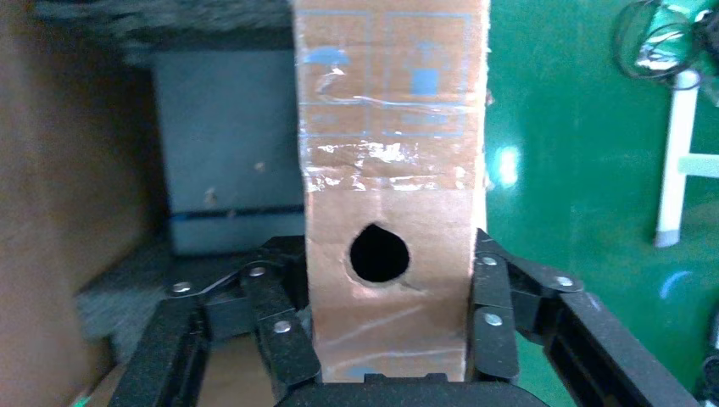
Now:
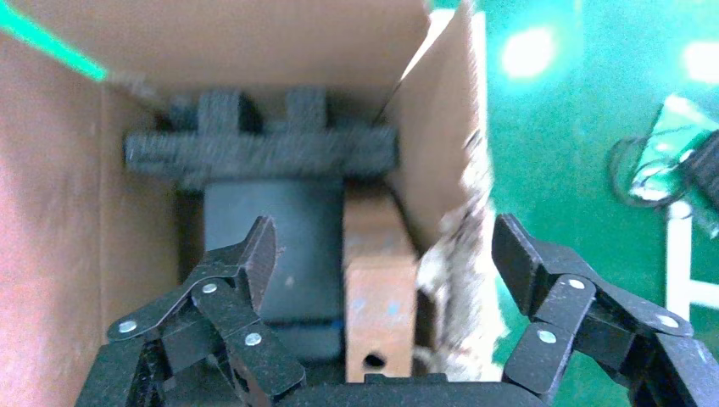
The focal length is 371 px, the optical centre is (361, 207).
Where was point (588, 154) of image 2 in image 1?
[593, 24]
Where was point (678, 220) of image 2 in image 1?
[684, 91]
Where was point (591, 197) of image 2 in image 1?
[593, 73]
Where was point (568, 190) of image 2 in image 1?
[569, 67]
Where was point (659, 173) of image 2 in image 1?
[669, 39]
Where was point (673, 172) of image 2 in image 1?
[684, 38]
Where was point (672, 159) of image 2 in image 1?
[684, 23]
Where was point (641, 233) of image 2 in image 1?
[644, 109]
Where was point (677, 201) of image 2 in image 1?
[685, 70]
